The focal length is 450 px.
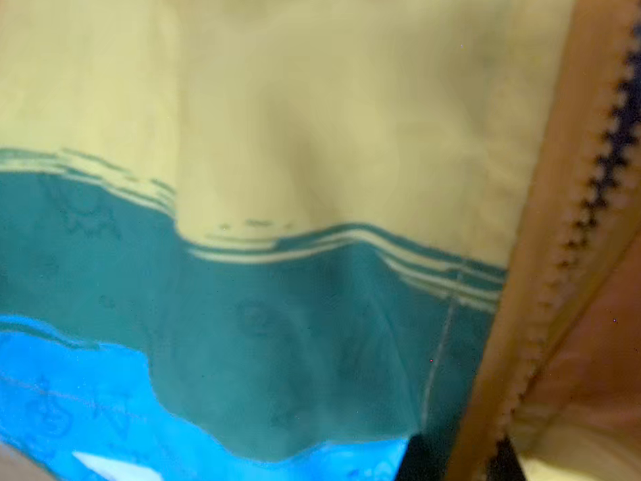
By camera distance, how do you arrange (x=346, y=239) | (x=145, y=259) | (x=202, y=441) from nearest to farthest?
1. (x=346, y=239)
2. (x=145, y=259)
3. (x=202, y=441)

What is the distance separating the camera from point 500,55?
0.198ft

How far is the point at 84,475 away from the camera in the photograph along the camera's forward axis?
19.3cm

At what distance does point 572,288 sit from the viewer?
73mm

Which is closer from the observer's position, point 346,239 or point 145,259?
point 346,239

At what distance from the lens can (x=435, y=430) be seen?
3.57 inches

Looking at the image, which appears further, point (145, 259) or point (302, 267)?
point (145, 259)

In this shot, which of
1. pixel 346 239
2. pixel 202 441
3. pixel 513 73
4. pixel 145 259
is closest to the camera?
pixel 513 73

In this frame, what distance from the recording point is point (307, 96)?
0.075 metres

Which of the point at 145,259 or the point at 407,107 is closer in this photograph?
the point at 407,107

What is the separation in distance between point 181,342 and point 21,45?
0.212 feet

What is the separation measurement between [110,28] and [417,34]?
59mm

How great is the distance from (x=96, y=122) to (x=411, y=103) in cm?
6.6

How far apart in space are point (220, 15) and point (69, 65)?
40 mm

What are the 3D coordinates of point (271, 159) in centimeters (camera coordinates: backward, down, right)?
(-8.3, -1.3, -0.7)

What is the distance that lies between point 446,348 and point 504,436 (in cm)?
2.0

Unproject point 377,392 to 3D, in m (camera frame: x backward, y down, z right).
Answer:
(-0.096, 0.029, 0.013)

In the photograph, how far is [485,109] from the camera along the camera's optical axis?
6.5 centimetres

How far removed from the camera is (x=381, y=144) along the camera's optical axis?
0.242 ft

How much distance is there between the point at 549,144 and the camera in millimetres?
63

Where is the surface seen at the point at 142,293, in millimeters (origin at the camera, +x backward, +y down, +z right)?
(-120, 11, -39)

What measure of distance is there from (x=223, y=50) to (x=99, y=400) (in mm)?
116

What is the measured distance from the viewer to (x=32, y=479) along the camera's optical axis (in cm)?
22.0
